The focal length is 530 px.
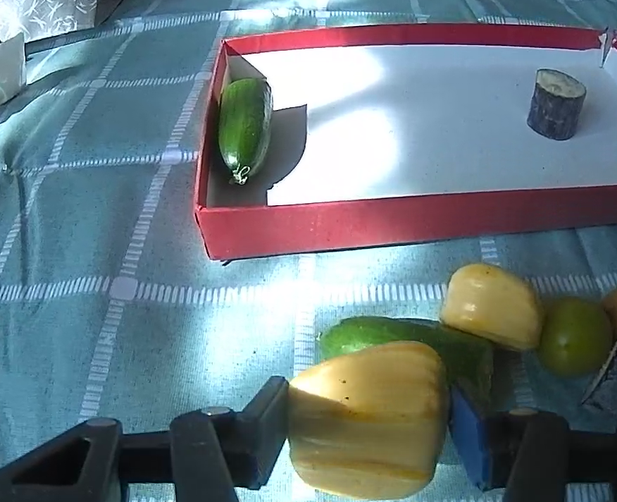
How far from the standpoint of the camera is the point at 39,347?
22.5 cm

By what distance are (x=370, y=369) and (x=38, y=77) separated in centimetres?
42.7

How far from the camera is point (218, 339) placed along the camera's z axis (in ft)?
0.748

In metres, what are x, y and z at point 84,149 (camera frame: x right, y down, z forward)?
(-0.154, -0.068, 0.330)

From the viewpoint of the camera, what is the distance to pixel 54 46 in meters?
0.454

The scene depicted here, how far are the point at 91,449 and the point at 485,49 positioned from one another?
1.261ft

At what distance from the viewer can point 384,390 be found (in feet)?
0.440

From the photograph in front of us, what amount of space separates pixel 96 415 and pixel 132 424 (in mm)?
17

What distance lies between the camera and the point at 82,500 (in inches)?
2.61

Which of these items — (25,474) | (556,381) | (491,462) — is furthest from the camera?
(556,381)

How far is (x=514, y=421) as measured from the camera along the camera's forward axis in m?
0.098

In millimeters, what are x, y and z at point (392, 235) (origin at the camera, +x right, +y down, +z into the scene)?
(40, -8, 249)

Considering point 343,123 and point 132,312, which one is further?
point 343,123

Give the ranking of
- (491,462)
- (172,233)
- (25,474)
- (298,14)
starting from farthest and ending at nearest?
1. (298,14)
2. (172,233)
3. (491,462)
4. (25,474)

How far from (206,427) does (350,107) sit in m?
0.277

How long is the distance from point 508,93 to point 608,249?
0.489 feet

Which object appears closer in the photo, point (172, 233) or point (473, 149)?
point (172, 233)

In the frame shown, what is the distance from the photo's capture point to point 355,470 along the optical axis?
13.5cm

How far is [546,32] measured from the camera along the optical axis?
363 mm

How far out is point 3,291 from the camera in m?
0.252

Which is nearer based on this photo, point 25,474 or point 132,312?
point 25,474

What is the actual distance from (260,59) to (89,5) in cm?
22.0

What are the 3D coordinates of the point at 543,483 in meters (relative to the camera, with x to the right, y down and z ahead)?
(0.035, 0.036, 0.069)
